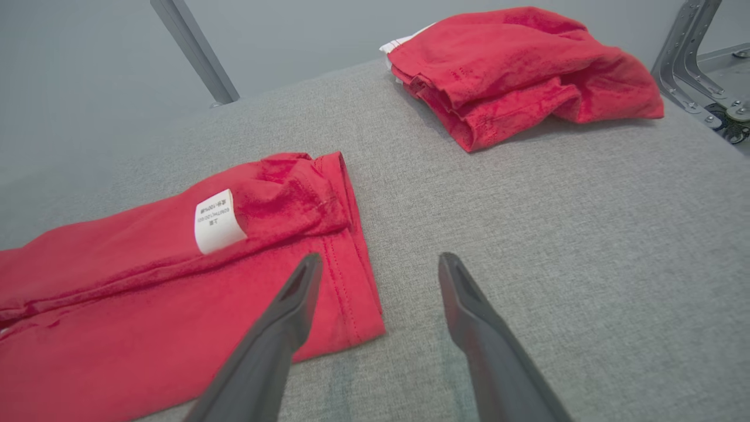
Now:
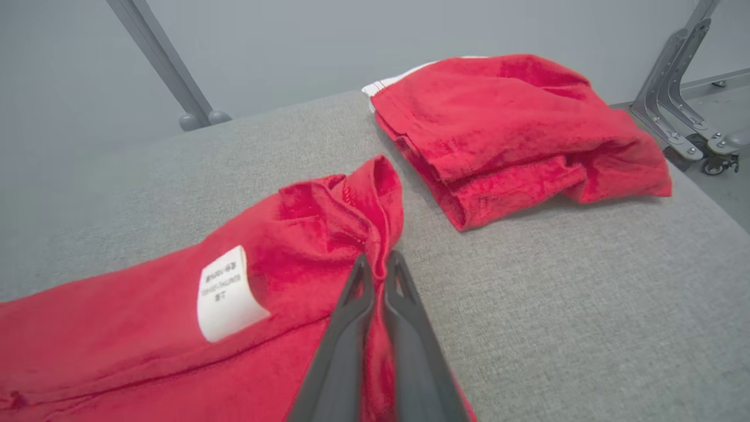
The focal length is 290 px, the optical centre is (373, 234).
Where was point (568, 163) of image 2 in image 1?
[563, 82]
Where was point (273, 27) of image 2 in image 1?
[294, 14]
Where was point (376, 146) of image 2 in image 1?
[393, 96]
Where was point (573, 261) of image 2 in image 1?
[571, 170]
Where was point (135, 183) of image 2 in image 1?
[183, 141]
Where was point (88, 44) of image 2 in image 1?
[128, 38]
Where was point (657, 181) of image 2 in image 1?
[648, 101]
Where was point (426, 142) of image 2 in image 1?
[437, 74]
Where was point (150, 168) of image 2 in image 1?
[194, 129]
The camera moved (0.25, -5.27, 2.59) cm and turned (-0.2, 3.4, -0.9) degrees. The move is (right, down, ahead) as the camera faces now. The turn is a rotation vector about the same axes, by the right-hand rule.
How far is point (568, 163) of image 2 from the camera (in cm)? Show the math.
In image 1: (563, 82)
Lens distortion: small
Corrected for the turn = (563, 82) rotated by (0.2, -3.4, 0.9) degrees = (542, 89)
Shift in y = 89 - 163 = -74 px
Pixels from centre = 89 - 234 = -145 px
Depth = (focal length * move down - pixels from centre * move ahead) / shift = (290 * (-5.27) - (-145) * 2.59) / (-74) = (-1528.3 - (-375.55)) / (-74) = -1152.75 / (-74) = 15.6 cm
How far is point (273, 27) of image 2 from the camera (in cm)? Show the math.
In image 1: (294, 14)
Lens distortion: small
Corrected for the turn = (294, 14) rotated by (0.2, -3.4, 0.9) degrees = (279, 7)
Shift in y = 7 - 27 = -20 px
Pixels from centre = 7 - 234 = -227 px
Depth = (focal length * move down - pixels from centre * move ahead) / shift = (290 * (-5.27) - (-227) * 2.59) / (-20) = (-1528.3 - (-587.93)) / (-20) = -940.37 / (-20) = 47.0 cm
